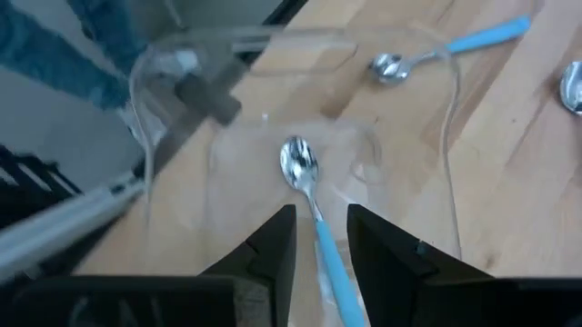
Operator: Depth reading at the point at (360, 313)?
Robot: 22.0 centimeters
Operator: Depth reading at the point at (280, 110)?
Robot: 26.1 centimeters
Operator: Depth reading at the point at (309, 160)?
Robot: 24.5 centimeters
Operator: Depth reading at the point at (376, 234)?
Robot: 7.8 centimeters
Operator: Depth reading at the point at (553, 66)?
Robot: 26.7 centimeters
